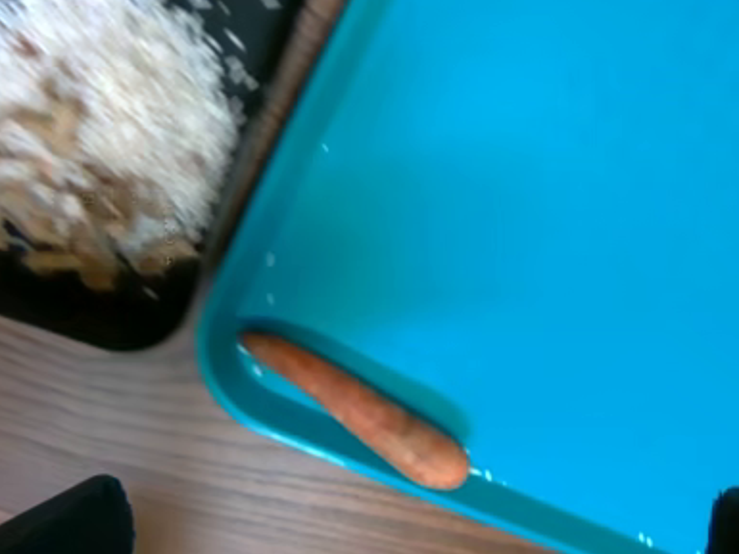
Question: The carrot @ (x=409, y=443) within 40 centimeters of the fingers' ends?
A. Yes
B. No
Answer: A

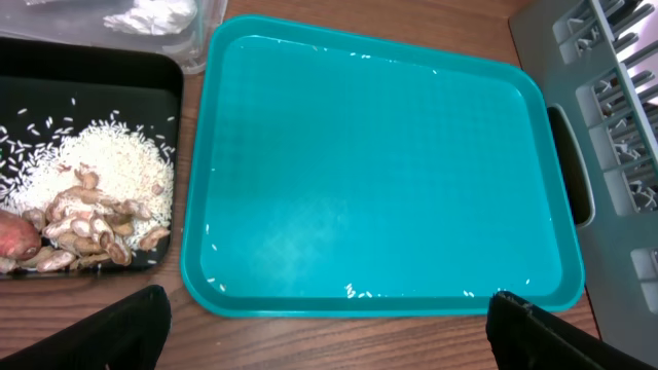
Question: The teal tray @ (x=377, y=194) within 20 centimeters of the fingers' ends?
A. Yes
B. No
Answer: B

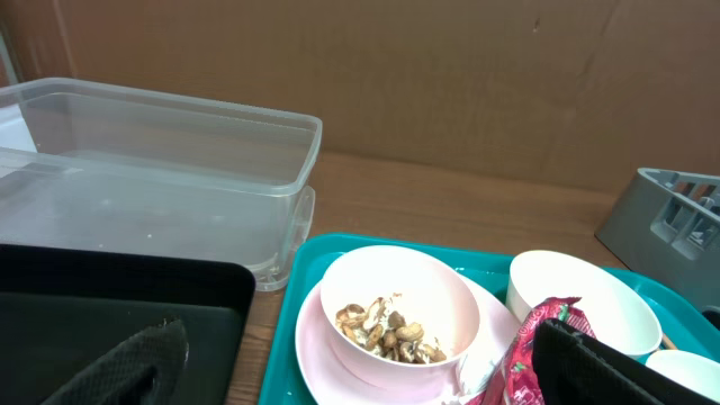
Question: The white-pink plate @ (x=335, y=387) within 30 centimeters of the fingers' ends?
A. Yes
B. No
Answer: A

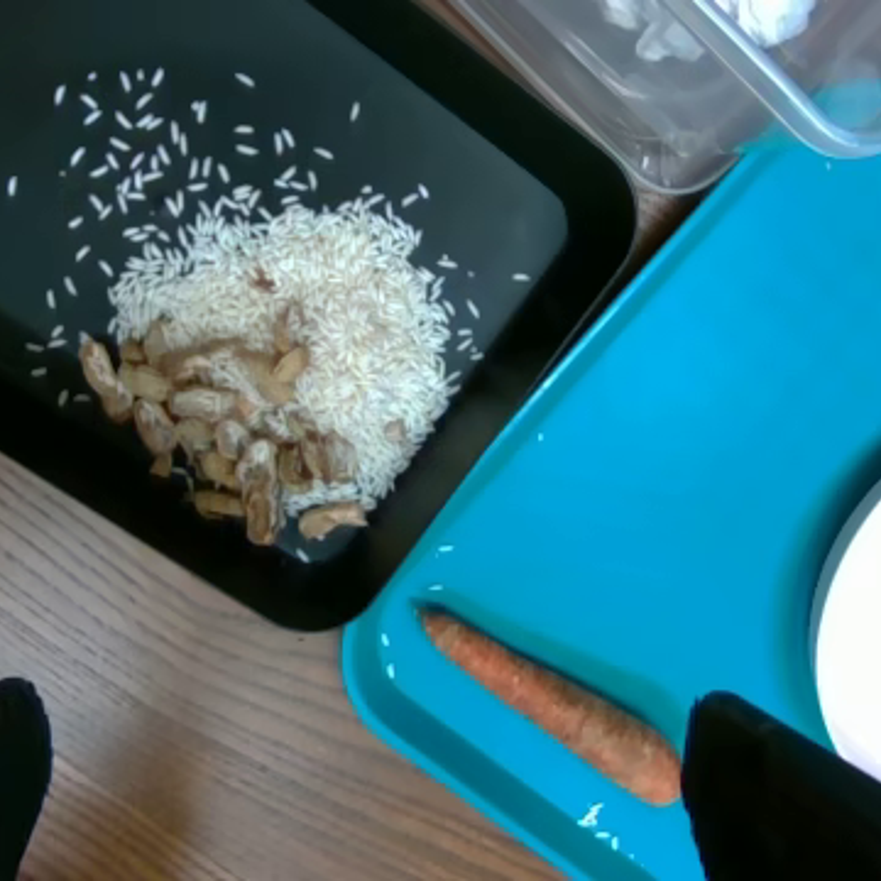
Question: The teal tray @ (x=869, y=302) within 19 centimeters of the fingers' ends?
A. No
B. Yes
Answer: A

